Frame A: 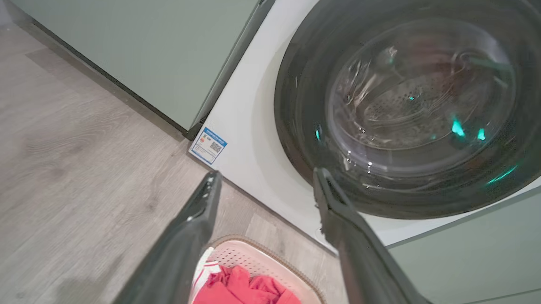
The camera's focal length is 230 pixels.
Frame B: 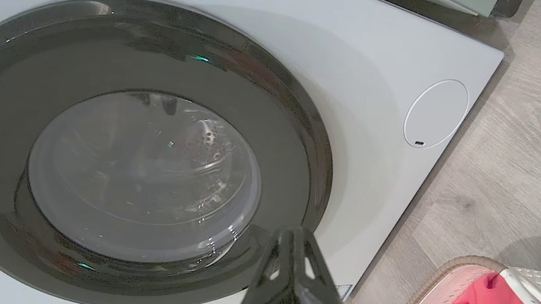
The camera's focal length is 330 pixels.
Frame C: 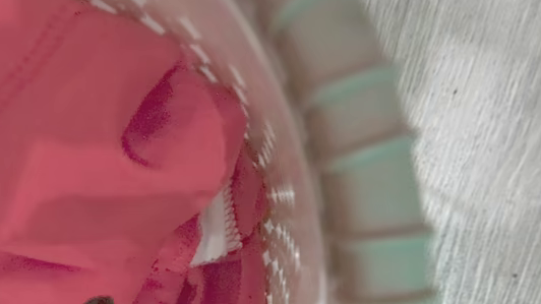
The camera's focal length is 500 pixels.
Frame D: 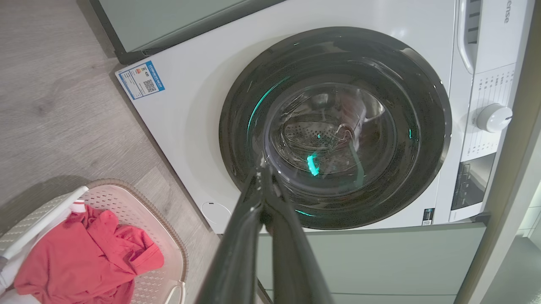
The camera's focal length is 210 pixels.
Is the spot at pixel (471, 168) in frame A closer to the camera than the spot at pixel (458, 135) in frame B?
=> yes
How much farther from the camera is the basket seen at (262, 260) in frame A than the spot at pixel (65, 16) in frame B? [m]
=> 0.160
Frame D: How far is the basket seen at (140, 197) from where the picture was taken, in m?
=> 0.398
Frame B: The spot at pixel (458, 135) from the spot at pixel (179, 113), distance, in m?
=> 0.484
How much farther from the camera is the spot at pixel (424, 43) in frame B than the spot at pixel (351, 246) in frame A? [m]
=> 0.394
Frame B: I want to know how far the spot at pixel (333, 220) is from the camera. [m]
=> 0.590
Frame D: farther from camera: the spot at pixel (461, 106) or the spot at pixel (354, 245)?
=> spot at pixel (354, 245)
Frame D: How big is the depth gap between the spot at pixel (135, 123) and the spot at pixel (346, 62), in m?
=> 0.214
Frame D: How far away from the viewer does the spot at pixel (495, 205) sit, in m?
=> 0.497
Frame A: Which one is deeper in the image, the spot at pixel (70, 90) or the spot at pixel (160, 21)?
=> spot at pixel (70, 90)
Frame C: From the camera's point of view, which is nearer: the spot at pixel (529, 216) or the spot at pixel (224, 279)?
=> spot at pixel (224, 279)
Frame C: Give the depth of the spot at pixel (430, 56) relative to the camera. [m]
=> 0.221
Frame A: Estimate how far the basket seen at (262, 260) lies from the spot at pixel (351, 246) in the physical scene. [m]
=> 0.461
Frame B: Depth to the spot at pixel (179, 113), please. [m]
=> 0.440
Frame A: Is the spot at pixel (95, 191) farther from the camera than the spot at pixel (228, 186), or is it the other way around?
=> spot at pixel (228, 186)
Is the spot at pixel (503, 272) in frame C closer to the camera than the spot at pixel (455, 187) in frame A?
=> yes
